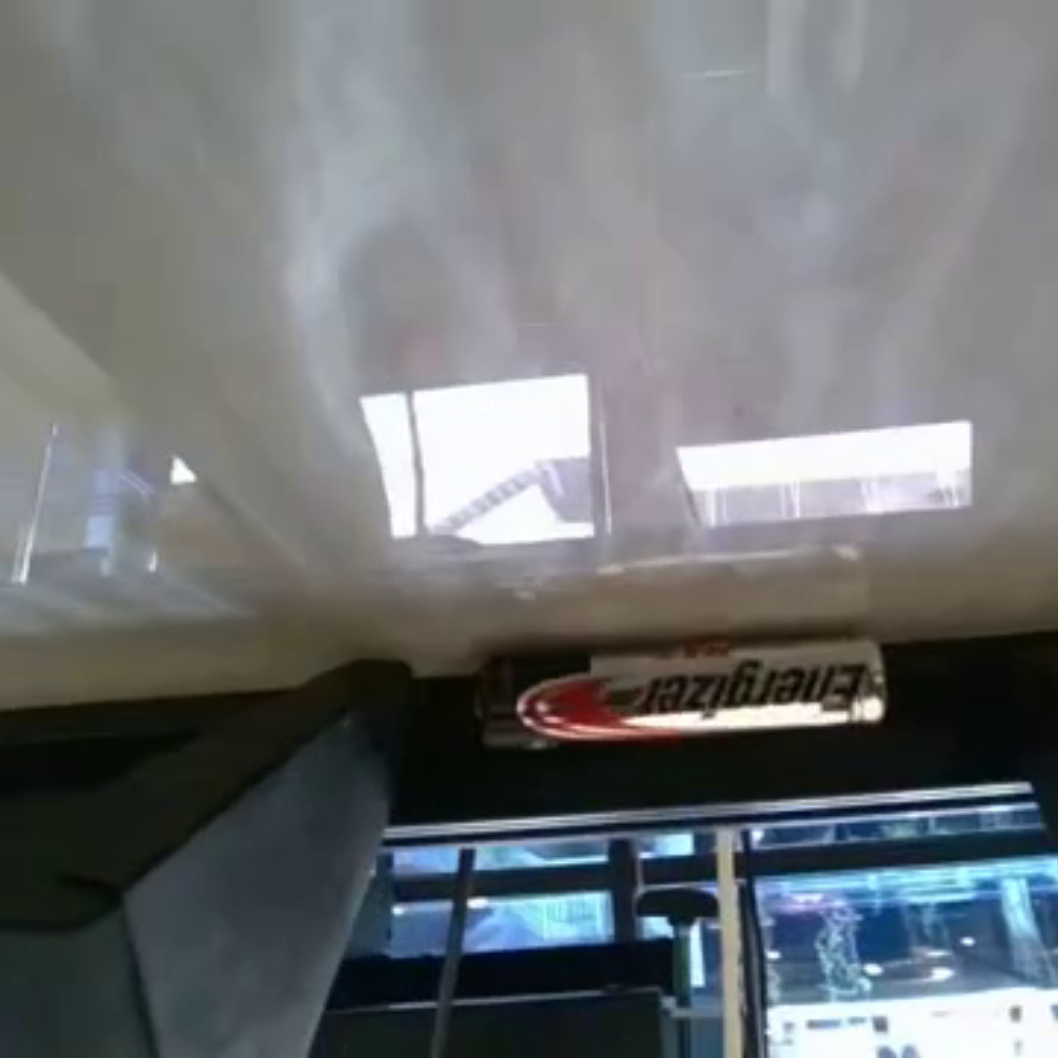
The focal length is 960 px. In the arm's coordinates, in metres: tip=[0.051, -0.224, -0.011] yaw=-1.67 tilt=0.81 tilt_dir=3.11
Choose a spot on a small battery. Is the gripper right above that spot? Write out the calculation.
Small battery: at (730, 689)
Where the gripper would land: (725, 690)
Error right in the image ≈ 0.000 m
Error up in the image ≈ 0.008 m
Image right, in the arm's axes = (cos(yaw), sin(yaw)) = (cos(-1.67), sin(-1.67)) = (-0.099, -0.995)
Image up, in the arm's axes = (-sin(yaw), cos(yaw)) = (0.995, -0.099)
Move = error right · image right + error up · image up = 0.000 · (-0.099, -0.995) + 0.008 · (0.995, -0.099) = (0.008, -0.001) m
New position = tip + move = (0.051, -0.224) + (0.008, -0.001) = (0.059, -0.225) m
Length of the move = √(0.008² + (-0.001)²) = 0.008 m
Lined up (within 0.02 m)? 0.008 < 0.02, so yes
